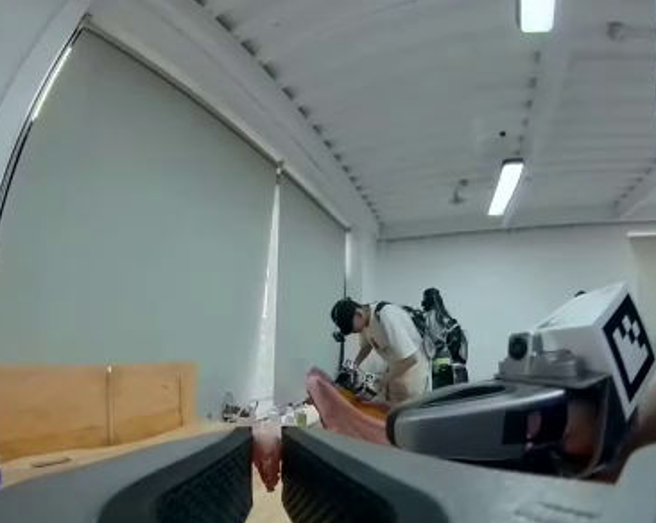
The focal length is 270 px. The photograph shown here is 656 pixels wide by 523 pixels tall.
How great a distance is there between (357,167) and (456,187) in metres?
1.373

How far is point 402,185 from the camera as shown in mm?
3549

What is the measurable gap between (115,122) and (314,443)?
158.3cm

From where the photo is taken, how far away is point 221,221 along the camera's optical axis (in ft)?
5.573

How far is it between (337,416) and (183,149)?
1935mm

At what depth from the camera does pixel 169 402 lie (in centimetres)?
87.5

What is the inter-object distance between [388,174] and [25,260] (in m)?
3.408

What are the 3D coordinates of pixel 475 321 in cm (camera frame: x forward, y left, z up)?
(397.3, -229.7, -86.4)

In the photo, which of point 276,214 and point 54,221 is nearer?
point 54,221

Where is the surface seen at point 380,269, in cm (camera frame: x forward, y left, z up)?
(471.7, -91.3, -13.1)

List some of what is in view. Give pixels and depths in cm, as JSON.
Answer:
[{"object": "small pink shrimp", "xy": [267, 457], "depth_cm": 9.1}]

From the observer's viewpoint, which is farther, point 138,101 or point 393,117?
point 393,117

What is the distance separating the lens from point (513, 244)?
4126mm

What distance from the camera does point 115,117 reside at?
1.025 metres

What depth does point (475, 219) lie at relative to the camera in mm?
4318

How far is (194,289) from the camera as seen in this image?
4.649 feet

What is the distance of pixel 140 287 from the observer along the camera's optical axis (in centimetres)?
109.2

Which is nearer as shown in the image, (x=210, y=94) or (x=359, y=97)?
(x=210, y=94)
